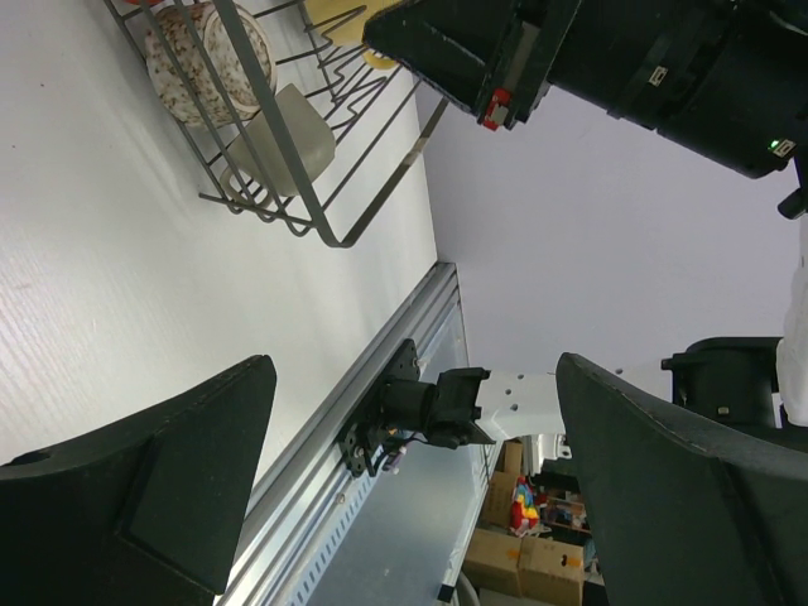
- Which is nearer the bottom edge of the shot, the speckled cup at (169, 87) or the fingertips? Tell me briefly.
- The fingertips are closer to the bottom edge than the speckled cup at (169, 87).
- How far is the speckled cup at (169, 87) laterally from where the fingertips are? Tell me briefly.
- Roughly 5.7 inches left for the speckled cup at (169, 87).
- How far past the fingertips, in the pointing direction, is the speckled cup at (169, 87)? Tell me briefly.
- Close to 7.8 inches.
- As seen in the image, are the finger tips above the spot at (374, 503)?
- Yes.
